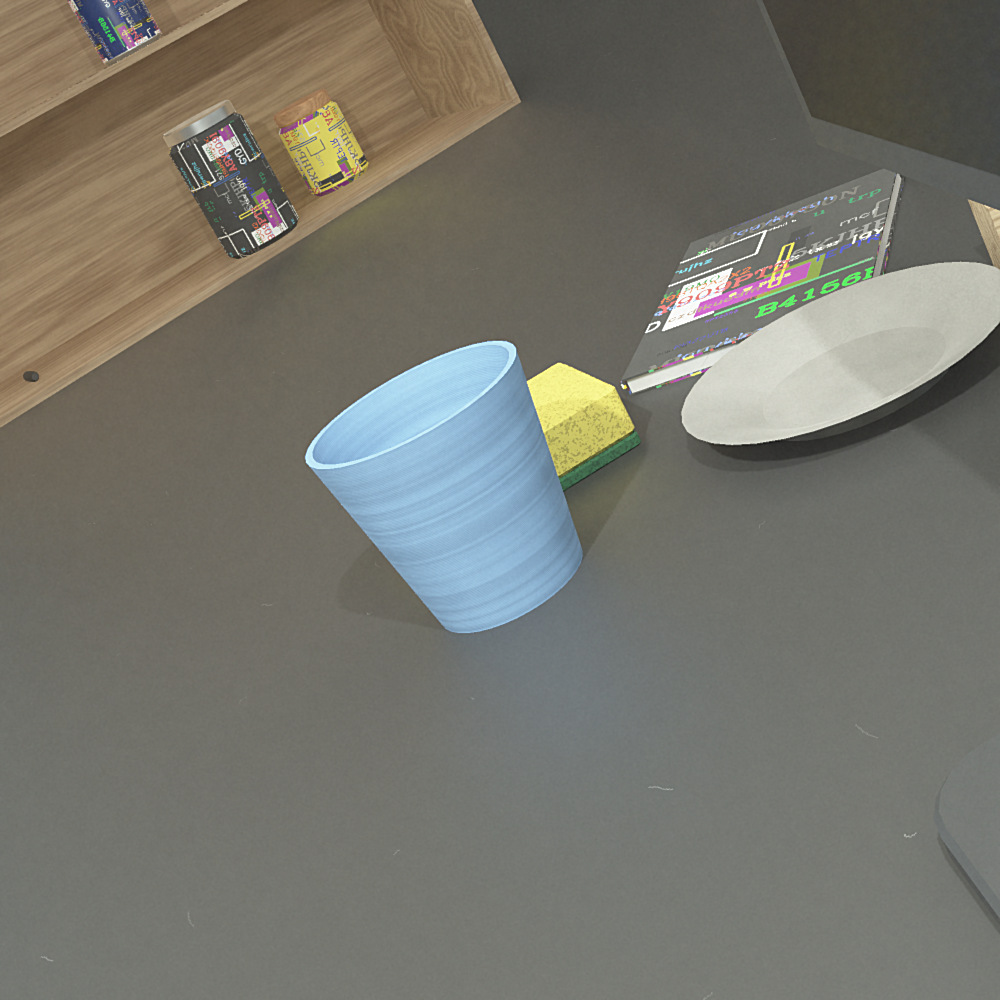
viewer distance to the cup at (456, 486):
57.5 cm
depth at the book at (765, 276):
78.9 cm
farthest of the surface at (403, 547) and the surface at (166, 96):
the surface at (166, 96)
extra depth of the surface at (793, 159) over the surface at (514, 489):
41.0 cm
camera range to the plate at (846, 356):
66.5 cm
